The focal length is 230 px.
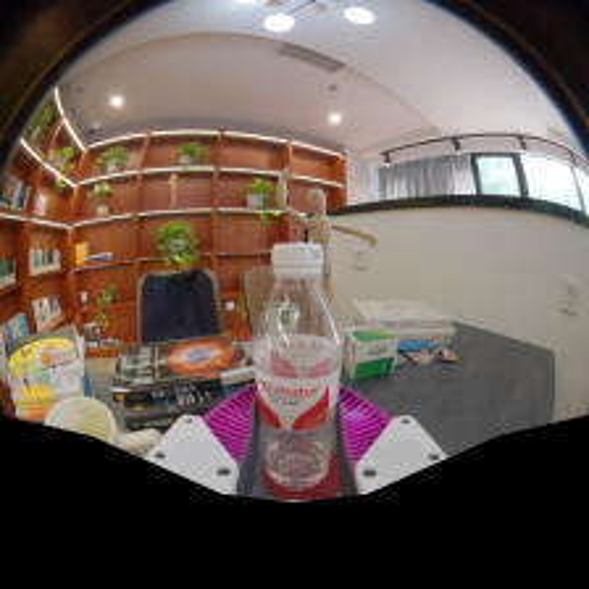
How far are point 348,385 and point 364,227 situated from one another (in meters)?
0.80

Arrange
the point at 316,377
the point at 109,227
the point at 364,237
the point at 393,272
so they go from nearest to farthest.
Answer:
1. the point at 316,377
2. the point at 364,237
3. the point at 393,272
4. the point at 109,227

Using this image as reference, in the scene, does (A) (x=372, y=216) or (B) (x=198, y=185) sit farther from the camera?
(B) (x=198, y=185)

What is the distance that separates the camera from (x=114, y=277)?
178.3cm

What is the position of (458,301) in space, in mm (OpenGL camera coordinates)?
(542, -24, -622)

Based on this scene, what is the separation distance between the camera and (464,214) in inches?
21.87

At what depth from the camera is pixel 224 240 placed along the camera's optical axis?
7.258 feet

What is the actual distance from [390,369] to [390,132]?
282.6 cm

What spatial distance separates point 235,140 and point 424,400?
265.7 cm

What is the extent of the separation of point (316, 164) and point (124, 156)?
2239 millimetres

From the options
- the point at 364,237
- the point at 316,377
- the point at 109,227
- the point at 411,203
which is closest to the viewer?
the point at 316,377

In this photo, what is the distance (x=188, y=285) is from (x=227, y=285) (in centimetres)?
153.3

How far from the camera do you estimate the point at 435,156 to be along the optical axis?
81.14 inches

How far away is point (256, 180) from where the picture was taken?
2041 millimetres

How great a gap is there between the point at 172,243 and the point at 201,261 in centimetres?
38.5

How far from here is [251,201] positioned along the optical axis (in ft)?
6.98

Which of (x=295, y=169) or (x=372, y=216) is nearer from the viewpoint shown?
(x=372, y=216)

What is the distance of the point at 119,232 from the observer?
5.585 feet

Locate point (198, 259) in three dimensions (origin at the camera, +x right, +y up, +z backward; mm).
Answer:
(-947, 339, -2091)

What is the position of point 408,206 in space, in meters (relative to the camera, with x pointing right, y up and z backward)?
(0.425, 0.328, -0.744)

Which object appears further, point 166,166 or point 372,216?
point 166,166

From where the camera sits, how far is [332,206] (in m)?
2.78

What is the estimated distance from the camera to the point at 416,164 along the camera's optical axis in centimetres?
233.7
